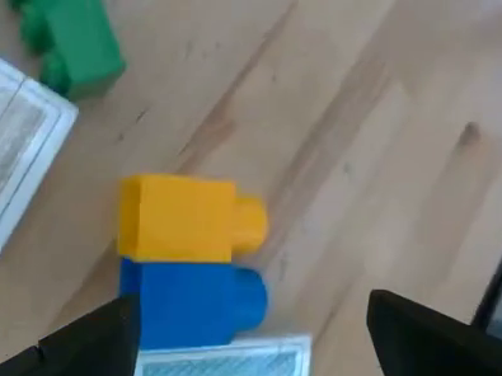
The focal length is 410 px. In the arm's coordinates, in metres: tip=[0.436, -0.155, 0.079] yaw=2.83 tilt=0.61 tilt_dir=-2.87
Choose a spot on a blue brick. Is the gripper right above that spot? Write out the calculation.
Blue brick: pixel (203, 299)
Spot straight below the gripper: (180, 283)
Error right in the image ≈ 0.009 m
Error up in the image ≈ -0.006 m
Image right, in the arm's axes = (cos(yaw), sin(yaw)) = (cos(2.83), sin(2.83)) = (-0.952, 0.307)
Image up, in the arm's axes = (-sin(yaw), cos(yaw)) = (-0.307, -0.952)
Move = error right * image right + error up * image up = 0.009 * (-0.952, 0.307) + (-0.006) * (-0.307, -0.952) = (-0.007, 0.008) m
Target = tip + move = (0.436, -0.155) + (-0.007, 0.008) = (0.429, -0.147) m
Length of the move = sqrt((-0.007)^2 + 0.008^2) = 0.011 m
Lined up (within 0.02 m)? 0.011 < 0.02, so yes
